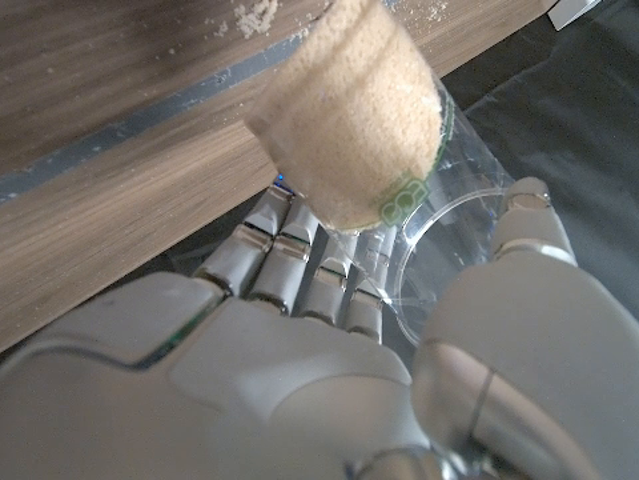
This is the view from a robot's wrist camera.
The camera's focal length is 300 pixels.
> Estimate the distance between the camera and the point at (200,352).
Approximately 6.3 cm.
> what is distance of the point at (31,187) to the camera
Approximately 18.0 cm.
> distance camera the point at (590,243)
Approximately 55.9 cm.
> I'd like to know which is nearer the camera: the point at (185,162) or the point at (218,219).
The point at (185,162).
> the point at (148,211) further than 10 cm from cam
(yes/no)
Yes.
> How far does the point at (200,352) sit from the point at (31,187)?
Approximately 18.1 cm.
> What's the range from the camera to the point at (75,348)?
Approximately 6.0 cm.
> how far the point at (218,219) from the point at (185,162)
Approximately 21.0 cm.
